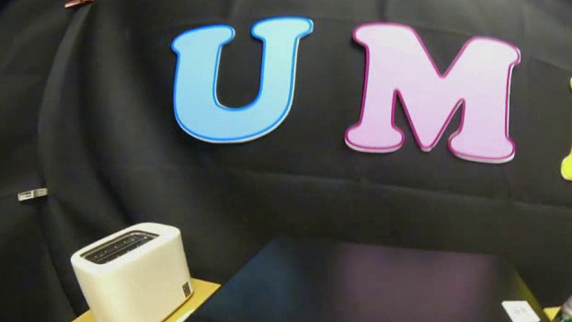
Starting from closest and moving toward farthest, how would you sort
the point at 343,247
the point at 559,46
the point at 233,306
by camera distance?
the point at 233,306 < the point at 343,247 < the point at 559,46

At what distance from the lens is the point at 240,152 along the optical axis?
0.63 metres

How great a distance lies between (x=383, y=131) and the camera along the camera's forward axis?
1.865ft

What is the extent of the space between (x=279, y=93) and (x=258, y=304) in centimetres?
47.5

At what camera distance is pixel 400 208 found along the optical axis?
0.57 m

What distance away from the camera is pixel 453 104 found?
535 millimetres

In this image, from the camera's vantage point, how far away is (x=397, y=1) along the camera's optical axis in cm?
54.6

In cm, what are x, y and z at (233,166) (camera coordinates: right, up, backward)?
(-11.3, -0.9, -63.7)

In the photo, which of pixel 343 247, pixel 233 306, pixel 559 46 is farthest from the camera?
pixel 559 46

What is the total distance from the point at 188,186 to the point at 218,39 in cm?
37.9

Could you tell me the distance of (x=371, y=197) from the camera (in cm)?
58.2

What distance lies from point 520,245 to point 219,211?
27.80 inches

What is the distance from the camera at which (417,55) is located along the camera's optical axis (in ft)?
1.78

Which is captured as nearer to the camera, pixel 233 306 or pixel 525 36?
pixel 233 306

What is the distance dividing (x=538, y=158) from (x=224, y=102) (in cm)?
70.0

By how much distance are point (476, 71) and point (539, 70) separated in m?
0.17

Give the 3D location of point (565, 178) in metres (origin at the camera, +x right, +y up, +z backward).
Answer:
(0.637, -0.014, -0.480)

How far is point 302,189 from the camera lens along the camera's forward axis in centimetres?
61.0

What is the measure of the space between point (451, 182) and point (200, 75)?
601mm

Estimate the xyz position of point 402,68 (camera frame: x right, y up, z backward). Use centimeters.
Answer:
(21.8, 22.3, -55.2)

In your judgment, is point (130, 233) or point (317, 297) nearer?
point (317, 297)

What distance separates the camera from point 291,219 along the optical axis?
24.43 inches

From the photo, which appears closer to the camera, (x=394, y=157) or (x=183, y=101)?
(x=394, y=157)
